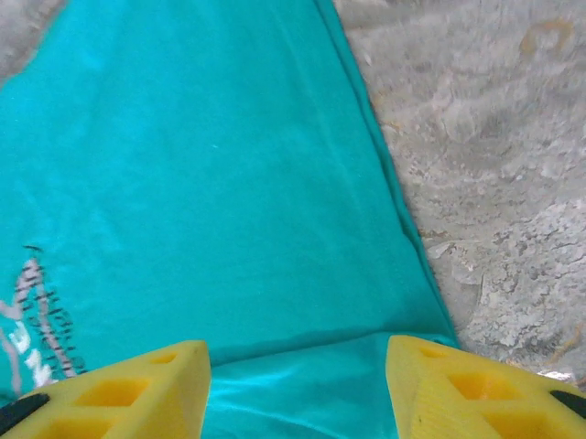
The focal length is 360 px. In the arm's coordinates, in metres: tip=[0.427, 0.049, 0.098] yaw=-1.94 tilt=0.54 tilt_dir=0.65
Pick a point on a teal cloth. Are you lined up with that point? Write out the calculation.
Teal cloth: at (200, 187)
Spot straight below the gripper: (377, 270)
Error right in the picture ≈ -0.099 m
Error up in the picture ≈ 0.036 m
Picture right, in the arm's axes = (cos(yaw), sin(yaw)) = (cos(-1.94), sin(-1.94)) = (-0.361, -0.933)
Picture up, in the arm's axes = (-sin(yaw), cos(yaw)) = (0.933, -0.361)
Move = error right × picture right + error up × picture up = -0.099 × (-0.361, -0.933) + 0.036 × (0.933, -0.361) = (0.069, 0.079) m
Target = tip + move = (0.427, 0.049) + (0.069, 0.079) = (0.496, 0.128) m
Length of the move = √(0.069² + 0.079²) = 0.105 m
Lined up (within 0.02 m)? 0.105 ≥ 0.02, so no
